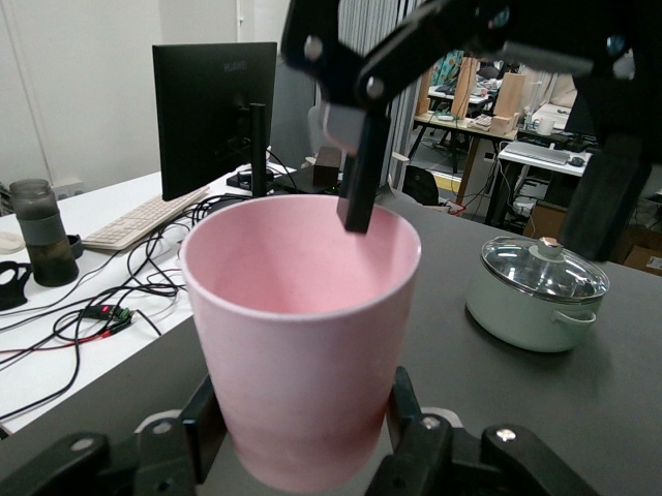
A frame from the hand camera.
the spot at pixel 593,75 observed depth:
14.4 centimeters
the spot at pixel 113,68 z distance from camera:
218.0 centimeters
measured depth of the spot at pixel 77,145:
213.3 centimeters
